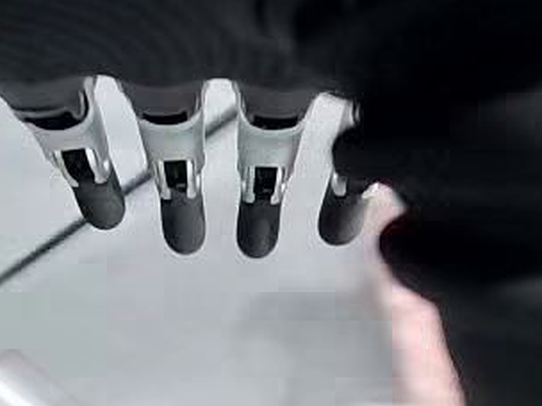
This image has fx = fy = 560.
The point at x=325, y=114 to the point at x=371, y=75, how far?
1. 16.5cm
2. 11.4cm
1
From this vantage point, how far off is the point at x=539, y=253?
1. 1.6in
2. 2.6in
2
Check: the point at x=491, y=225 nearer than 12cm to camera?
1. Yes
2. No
1
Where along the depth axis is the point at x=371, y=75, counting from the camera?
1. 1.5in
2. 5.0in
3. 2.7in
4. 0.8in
3
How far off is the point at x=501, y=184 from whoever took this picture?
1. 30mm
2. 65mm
2
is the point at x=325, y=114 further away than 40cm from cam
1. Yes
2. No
2
